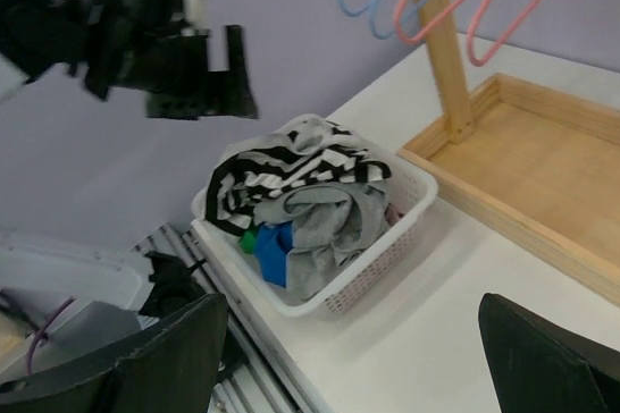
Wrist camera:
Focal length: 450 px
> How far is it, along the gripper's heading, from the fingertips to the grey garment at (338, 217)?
30.0 centimetres
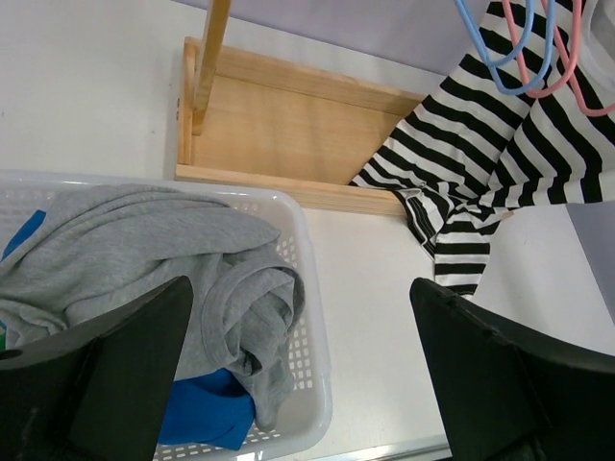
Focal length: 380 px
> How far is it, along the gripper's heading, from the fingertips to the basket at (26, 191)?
16.0 centimetres
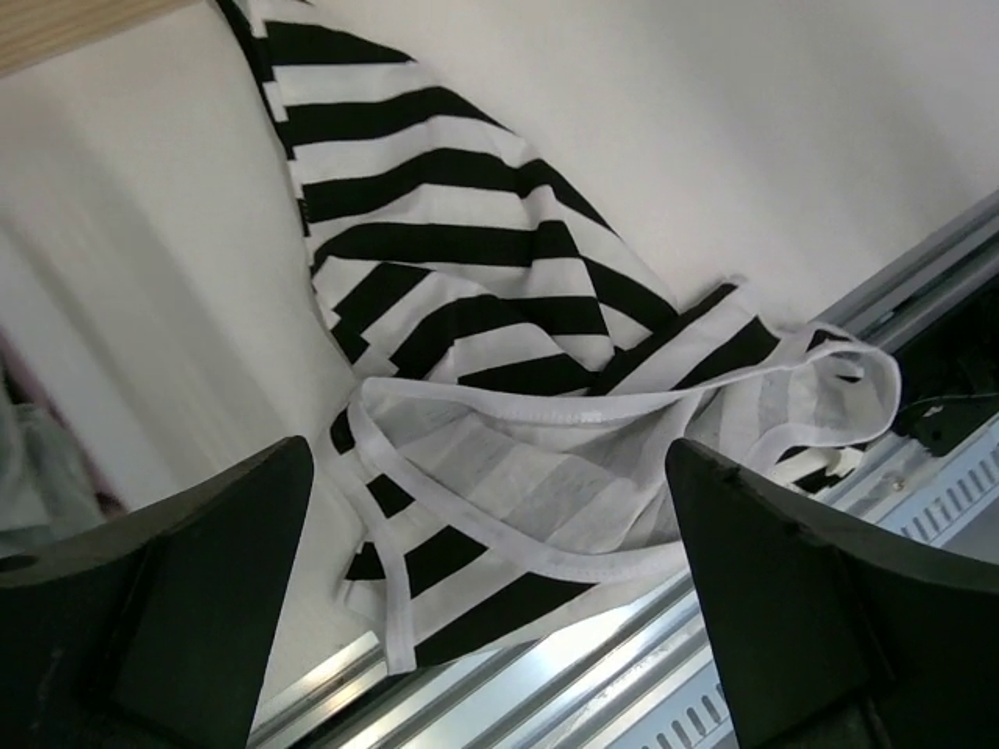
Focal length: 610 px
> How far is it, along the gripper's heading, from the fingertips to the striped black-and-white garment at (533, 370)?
11.3 centimetres
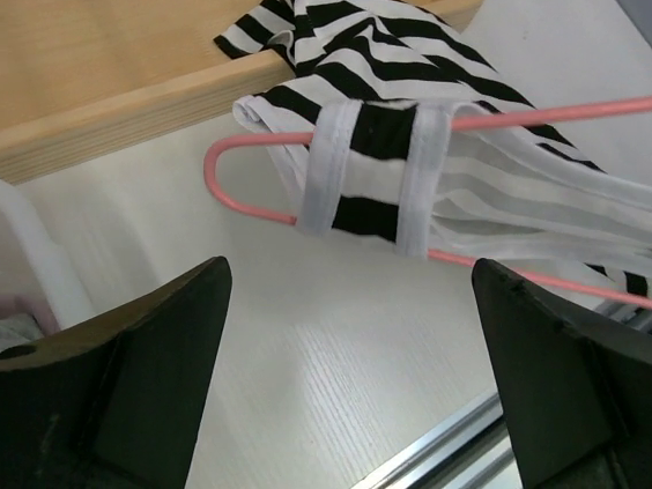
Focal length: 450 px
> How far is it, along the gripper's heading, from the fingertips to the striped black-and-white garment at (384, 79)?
20.8 centimetres
